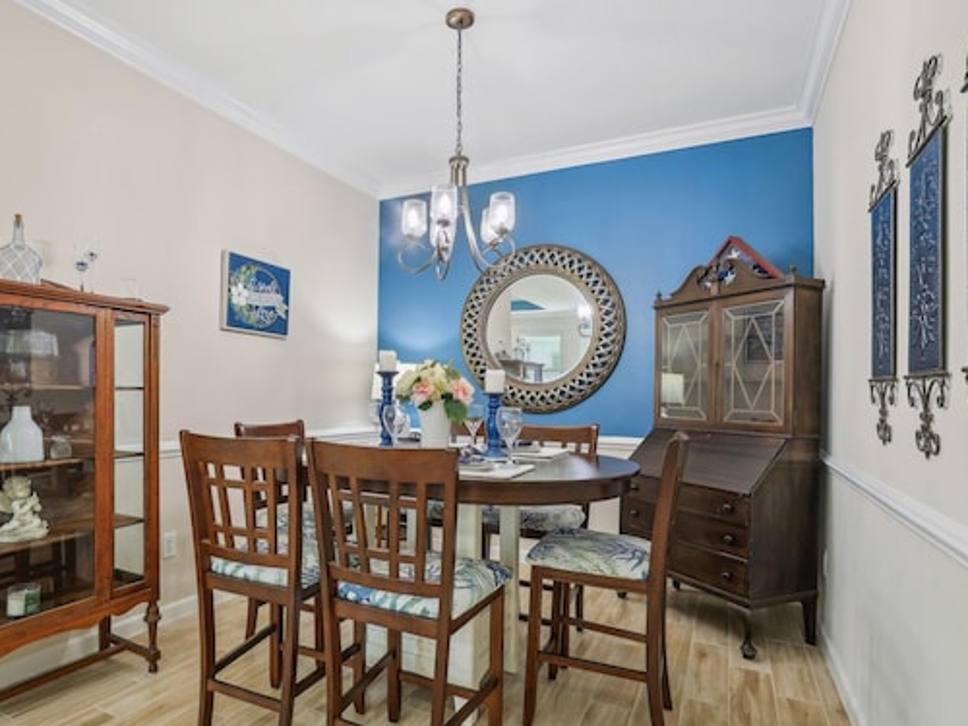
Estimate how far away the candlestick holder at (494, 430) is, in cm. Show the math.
Endpoints: (496, 393), (496, 458)
Physical size ≈ 25.0 cm
Size in the image = 458 − 393 = 65 px
Focal length ≈ 610 px
Depth = focal length × physical size / size in the image = 610 × 25.0 / 65 = 234.6 cm
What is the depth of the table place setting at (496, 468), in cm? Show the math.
Endpoints: (458, 466), (534, 468)
Physical size ≈ 24.6 cm
Size in the image = √((534 − 458)² + (468 − 466)²) = 76 px
Depth = focal length × physical size / size in the image = 610 × 24.6 / 76 = 197.4 cm
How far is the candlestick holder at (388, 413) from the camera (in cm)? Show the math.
Endpoints: (387, 370), (387, 447)
Physical size ≈ 32.3 cm
Size in the image = 447 − 370 = 77 px
Depth = focal length × physical size / size in the image = 610 × 32.3 / 77 = 255.9 cm
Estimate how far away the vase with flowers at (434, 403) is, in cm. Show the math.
Endpoints: (434, 359), (434, 447)
Physical size ≈ 32.3 cm
Size in the image = 447 − 359 = 88 px
Depth = focal length × physical size / size in the image = 610 × 32.3 / 88 = 223.9 cm
